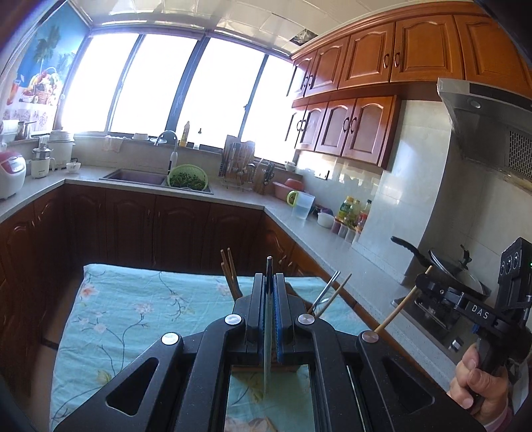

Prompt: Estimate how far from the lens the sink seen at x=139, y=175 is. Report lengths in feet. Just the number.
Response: 4.5

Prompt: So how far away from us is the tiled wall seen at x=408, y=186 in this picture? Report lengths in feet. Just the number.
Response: 2.7

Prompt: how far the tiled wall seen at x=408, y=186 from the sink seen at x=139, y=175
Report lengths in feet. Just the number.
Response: 5.9

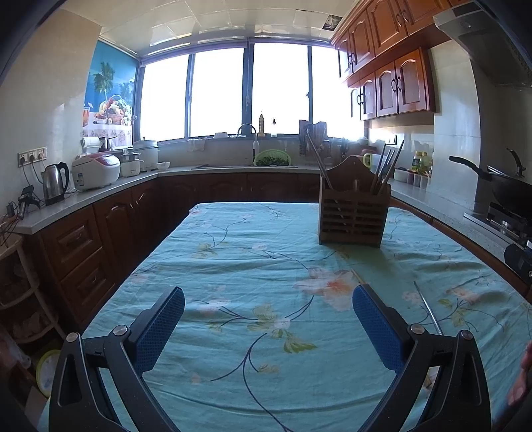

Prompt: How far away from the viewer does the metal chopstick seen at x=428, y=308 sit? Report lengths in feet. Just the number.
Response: 0.7

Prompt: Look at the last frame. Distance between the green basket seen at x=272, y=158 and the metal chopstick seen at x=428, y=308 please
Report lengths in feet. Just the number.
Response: 5.5

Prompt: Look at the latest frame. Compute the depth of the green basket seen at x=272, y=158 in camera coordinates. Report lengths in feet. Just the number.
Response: 5.7

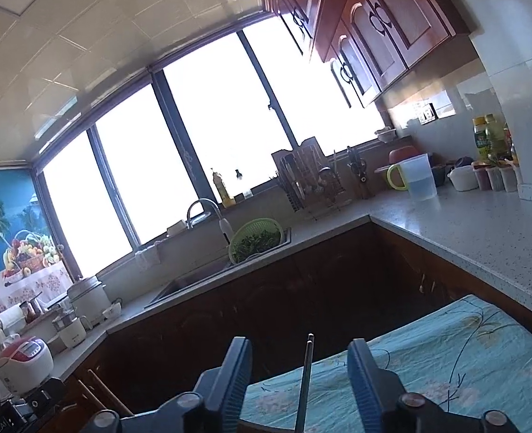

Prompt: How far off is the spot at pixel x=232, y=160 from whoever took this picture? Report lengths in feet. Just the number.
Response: 6.5

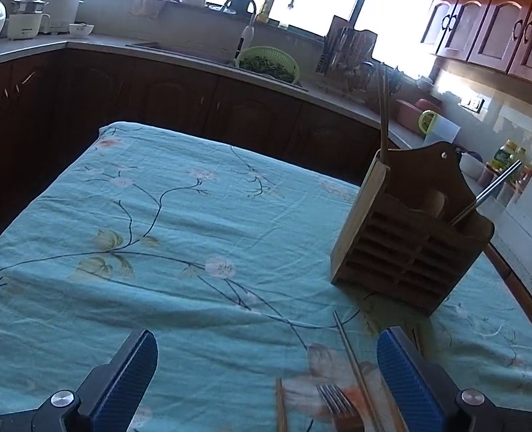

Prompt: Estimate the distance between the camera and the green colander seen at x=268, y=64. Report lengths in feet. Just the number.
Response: 4.8

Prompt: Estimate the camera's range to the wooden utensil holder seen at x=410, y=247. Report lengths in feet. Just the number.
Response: 1.1

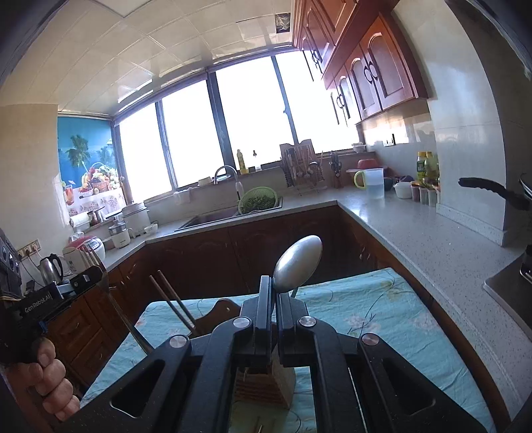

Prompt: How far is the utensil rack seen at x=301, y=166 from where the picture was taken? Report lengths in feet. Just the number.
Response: 5.4

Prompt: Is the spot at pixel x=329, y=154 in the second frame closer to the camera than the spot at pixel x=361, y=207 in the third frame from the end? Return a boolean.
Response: False

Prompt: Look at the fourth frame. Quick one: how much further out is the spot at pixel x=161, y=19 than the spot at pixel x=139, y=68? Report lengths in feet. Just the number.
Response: 1.2

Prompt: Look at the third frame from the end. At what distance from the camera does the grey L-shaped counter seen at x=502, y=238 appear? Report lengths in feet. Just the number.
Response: 1.4

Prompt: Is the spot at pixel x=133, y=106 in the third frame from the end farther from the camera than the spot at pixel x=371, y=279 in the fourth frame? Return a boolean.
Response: True

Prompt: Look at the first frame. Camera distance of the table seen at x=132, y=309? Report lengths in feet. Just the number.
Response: 1.3

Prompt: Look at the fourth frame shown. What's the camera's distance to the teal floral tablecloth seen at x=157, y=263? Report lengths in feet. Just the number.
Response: 1.0

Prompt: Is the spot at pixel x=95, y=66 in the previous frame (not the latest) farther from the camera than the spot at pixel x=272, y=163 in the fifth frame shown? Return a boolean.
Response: False

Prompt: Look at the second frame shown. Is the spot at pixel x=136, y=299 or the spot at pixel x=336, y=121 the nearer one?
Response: spot at pixel x=136, y=299

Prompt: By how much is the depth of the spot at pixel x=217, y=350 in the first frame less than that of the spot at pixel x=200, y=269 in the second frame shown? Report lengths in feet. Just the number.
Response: 0.9

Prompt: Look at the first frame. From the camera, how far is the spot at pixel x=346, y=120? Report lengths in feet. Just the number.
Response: 4.0

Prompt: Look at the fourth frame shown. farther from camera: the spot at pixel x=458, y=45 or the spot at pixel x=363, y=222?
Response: spot at pixel x=458, y=45

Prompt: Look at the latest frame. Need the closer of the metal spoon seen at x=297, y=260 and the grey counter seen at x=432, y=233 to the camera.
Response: metal spoon

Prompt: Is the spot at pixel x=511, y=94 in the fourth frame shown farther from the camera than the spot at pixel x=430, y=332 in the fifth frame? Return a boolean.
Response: True

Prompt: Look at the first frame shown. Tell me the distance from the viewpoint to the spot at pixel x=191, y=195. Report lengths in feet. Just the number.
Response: 4.0

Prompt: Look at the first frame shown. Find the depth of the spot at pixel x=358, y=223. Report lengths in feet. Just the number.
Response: 4.1

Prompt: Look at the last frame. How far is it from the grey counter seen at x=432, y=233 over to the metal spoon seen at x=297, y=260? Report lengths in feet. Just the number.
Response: 2.0

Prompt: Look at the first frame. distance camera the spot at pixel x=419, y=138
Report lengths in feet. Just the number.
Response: 2.5

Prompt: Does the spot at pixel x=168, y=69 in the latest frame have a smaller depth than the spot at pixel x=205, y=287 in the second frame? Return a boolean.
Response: False

